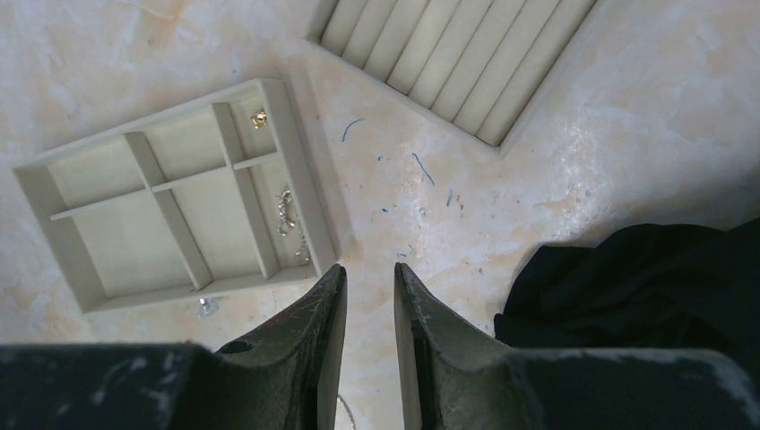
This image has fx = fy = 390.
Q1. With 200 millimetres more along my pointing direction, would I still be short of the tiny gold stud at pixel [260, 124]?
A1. no

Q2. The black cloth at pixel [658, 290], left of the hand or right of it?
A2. right

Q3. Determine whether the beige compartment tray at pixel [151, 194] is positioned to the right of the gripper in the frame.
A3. no

